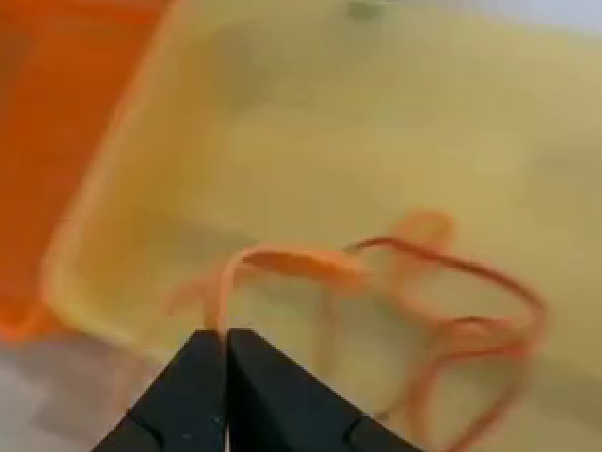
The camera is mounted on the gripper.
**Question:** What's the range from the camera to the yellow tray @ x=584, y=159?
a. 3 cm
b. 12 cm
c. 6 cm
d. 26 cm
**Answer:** d

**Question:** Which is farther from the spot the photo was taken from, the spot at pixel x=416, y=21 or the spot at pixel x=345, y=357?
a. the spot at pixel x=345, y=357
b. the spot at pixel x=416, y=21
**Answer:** b

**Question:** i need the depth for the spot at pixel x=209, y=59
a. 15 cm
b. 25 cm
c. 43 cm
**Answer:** b

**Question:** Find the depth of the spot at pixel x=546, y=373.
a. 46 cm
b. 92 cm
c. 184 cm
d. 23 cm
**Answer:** d

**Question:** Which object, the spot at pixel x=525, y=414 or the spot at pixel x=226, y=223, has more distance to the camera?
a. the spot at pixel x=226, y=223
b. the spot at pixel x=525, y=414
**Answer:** a

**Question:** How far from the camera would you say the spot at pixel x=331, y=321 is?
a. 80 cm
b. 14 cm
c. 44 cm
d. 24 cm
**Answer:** d

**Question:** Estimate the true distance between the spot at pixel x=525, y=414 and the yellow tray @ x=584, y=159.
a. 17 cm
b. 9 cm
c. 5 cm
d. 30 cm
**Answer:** b

